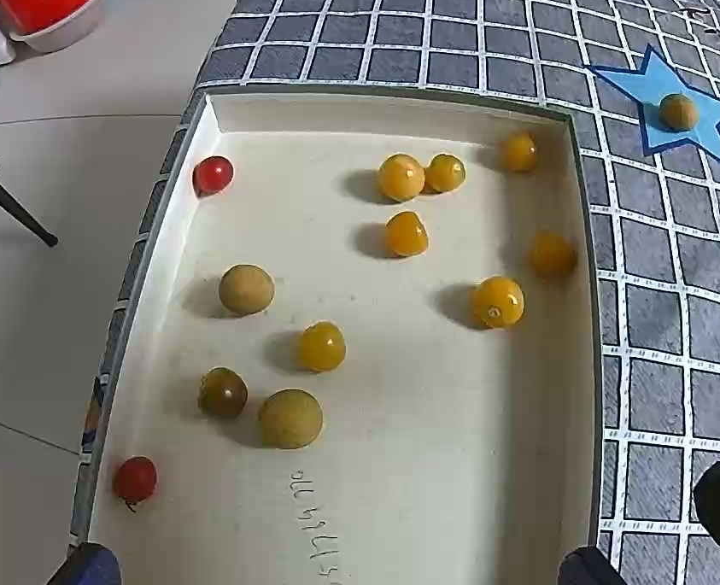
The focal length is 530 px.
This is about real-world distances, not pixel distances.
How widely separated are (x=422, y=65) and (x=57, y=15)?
142.3 centimetres

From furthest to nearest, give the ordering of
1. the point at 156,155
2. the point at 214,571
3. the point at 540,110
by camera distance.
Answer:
1. the point at 156,155
2. the point at 540,110
3. the point at 214,571

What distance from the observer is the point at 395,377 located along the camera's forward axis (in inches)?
9.24

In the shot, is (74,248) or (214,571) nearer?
(214,571)

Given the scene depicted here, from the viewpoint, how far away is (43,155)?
1.09m

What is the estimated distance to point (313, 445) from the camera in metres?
0.22

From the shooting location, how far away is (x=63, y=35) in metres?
1.25

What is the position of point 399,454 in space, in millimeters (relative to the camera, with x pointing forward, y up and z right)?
(219, -69, 17)

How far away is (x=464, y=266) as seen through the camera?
260mm

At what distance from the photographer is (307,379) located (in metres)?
0.23

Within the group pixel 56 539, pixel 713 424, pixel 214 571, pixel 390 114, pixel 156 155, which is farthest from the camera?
pixel 156 155

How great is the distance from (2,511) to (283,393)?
33.75 inches

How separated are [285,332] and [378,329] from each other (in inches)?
1.72

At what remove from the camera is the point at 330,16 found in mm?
366

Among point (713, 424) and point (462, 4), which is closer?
point (713, 424)

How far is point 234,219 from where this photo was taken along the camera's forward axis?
27.9 centimetres

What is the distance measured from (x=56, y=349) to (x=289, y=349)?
2.653 feet

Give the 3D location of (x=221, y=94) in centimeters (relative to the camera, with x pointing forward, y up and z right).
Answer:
(28.4, 11.8, -7.7)

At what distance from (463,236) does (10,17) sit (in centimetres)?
162.3

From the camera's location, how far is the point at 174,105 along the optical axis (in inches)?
43.62

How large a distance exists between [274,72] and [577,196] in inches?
8.44

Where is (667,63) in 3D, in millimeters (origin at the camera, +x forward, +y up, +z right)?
(343, 195, 242)

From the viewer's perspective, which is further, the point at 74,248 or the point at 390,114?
the point at 74,248
